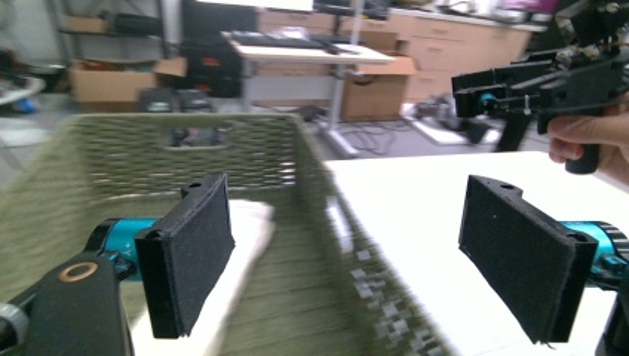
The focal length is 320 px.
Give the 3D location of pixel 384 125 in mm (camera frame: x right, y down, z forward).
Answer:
(577, -435, 2653)

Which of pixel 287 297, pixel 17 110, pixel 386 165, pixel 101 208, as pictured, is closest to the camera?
pixel 287 297

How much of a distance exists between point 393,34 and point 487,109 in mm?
2727

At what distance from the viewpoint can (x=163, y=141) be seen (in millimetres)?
399

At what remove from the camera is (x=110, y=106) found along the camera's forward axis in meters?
2.306

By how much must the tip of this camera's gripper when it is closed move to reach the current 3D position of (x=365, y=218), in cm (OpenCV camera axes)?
(6.2, 4.9, 33.8)

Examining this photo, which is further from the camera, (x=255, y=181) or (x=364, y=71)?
(x=364, y=71)

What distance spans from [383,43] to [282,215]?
2638 mm

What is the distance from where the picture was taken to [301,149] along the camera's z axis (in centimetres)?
39.3

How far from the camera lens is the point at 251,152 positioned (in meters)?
0.437

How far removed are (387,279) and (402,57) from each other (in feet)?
8.491

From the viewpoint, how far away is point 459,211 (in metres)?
0.490

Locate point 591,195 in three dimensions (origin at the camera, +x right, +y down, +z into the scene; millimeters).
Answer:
(506, 31, 584)

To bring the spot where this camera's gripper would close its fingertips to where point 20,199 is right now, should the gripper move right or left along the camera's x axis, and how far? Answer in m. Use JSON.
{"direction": "left", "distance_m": 0.236}

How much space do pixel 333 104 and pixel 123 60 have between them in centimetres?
171.0

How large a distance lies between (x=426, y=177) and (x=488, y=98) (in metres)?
0.312

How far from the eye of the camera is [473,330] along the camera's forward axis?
0.313 meters

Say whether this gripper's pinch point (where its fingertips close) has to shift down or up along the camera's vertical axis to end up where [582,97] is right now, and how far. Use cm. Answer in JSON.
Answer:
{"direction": "up", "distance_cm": 6.9}

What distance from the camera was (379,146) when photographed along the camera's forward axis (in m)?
2.292

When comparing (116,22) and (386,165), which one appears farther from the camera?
(116,22)

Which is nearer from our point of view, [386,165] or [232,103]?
[386,165]

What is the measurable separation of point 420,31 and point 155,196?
2.870 metres

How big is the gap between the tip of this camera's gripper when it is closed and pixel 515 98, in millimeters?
221

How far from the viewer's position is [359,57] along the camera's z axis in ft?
5.280

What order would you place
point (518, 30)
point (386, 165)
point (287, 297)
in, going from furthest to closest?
point (518, 30), point (386, 165), point (287, 297)

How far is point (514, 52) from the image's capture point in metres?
3.149

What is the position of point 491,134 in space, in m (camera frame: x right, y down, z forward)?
(1.385, -0.344, 2.508)
